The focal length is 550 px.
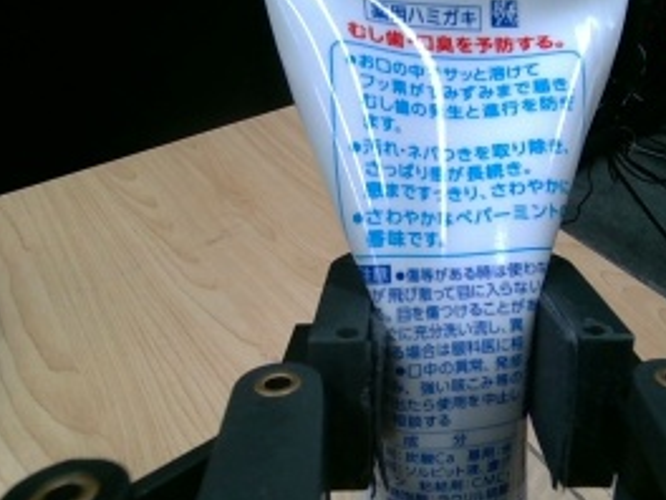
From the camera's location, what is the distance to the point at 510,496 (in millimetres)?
88

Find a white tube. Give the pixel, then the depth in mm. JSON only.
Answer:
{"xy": [450, 140], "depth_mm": 77}

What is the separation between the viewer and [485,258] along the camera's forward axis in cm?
7.9

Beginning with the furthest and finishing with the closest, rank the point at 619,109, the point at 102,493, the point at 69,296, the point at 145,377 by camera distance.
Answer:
the point at 619,109, the point at 69,296, the point at 145,377, the point at 102,493

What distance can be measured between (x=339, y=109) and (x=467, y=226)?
25mm

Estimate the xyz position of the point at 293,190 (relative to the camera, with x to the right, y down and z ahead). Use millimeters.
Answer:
(-32, -51, 477)

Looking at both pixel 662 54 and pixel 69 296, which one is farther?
pixel 662 54

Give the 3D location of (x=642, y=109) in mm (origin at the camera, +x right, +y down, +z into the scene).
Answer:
(1083, -494, 1802)

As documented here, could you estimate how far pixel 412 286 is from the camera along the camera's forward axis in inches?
3.19

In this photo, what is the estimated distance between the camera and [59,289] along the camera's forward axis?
1.316 feet

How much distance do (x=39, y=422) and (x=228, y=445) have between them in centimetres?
31.1

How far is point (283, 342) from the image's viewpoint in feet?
1.164

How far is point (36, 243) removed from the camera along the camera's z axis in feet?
1.443

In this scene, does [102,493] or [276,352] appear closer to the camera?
[102,493]

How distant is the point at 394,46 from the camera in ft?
0.249

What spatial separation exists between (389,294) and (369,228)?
0.034ft

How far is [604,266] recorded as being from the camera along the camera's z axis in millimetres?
386
